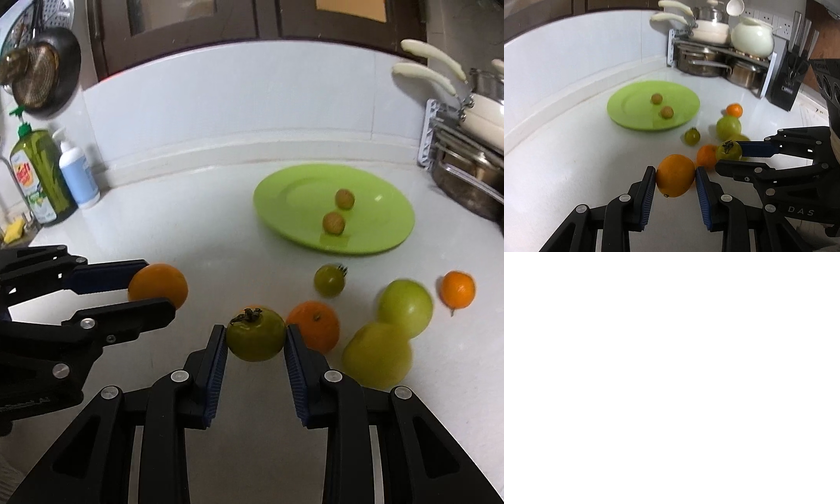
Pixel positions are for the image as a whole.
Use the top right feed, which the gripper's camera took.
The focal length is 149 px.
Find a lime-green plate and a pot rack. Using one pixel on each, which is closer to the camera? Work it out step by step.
Lime-green plate: at (633, 96), depth: about 38.0 cm
Pot rack: at (723, 50), depth: about 42.3 cm
Compare the depths: 38.0 < 42.3
Answer: lime-green plate
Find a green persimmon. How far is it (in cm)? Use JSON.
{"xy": [728, 150], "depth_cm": 14.5}
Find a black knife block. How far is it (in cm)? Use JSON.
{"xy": [787, 81], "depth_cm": 36.4}
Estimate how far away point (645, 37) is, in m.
0.451
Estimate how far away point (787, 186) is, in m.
0.084
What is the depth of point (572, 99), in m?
0.337
